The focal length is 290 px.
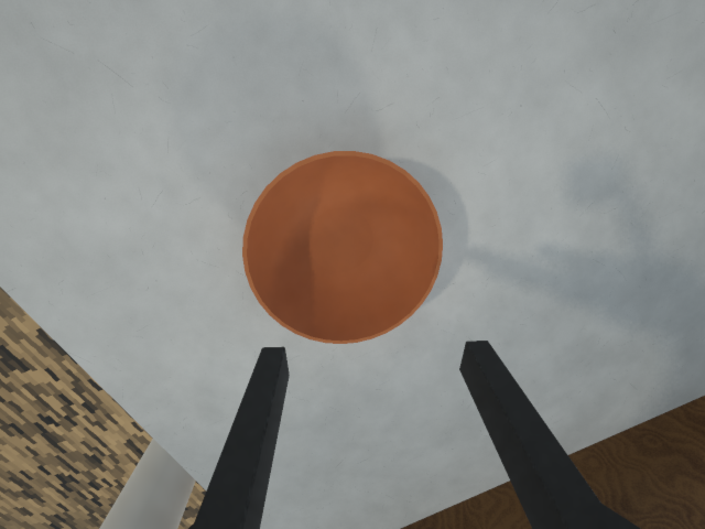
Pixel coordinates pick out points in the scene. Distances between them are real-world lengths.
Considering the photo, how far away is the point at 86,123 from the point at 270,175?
0.439ft

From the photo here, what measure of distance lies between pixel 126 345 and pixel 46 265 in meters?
0.092

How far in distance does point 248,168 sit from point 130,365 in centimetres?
22.3

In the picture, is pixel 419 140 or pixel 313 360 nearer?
pixel 419 140

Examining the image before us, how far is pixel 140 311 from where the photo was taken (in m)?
0.265

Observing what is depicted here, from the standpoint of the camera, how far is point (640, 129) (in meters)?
0.266

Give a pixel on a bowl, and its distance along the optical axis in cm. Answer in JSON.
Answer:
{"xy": [343, 247], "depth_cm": 26.4}

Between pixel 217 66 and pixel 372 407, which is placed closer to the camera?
pixel 217 66

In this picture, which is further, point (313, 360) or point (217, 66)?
point (313, 360)

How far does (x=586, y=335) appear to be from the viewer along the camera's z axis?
338mm

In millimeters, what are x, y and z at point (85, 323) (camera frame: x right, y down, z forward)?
(-241, 53, 262)

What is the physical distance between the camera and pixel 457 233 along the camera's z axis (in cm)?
27.7

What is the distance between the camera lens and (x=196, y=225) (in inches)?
9.70

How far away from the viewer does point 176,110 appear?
0.715ft

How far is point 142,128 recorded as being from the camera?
0.219 m

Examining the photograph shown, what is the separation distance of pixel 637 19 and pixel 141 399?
1.836 ft

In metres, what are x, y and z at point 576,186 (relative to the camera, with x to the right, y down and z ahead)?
(0.213, -0.074, 0.276)

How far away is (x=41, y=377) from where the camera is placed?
3.234 ft
